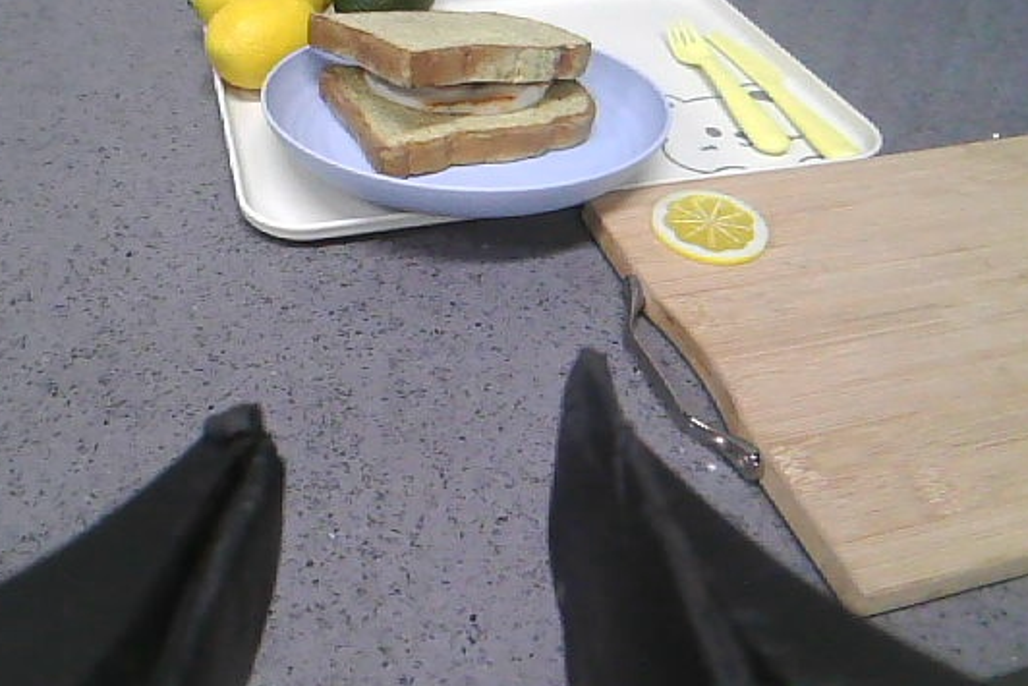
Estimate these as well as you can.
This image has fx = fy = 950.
The sandwich has a depth from the camera of 479 mm.
The distance from the sandwich at (455, 80) to the metal handle at (712, 431) is 212 mm.
Ranking the bare bread slice and the metal handle by depth, the farther comes out as the bare bread slice.
The camera is separated from the tray by 522 mm.
